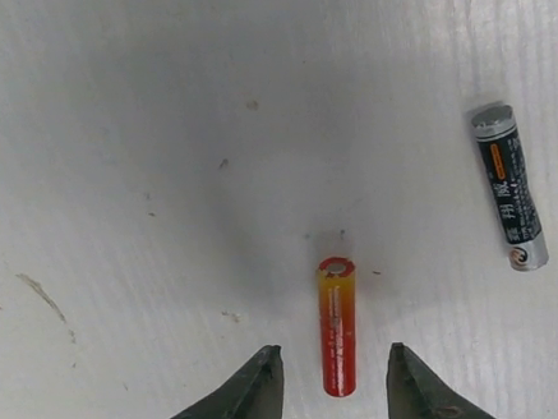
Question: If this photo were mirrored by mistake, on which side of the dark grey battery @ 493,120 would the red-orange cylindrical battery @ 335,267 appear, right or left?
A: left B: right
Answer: B

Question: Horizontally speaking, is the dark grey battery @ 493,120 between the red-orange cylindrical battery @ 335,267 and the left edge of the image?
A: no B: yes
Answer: A

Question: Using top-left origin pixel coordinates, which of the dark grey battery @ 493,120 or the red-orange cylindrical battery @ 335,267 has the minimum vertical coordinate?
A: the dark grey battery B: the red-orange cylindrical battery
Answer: A

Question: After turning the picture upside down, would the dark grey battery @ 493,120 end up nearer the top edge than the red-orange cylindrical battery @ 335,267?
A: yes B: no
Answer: B

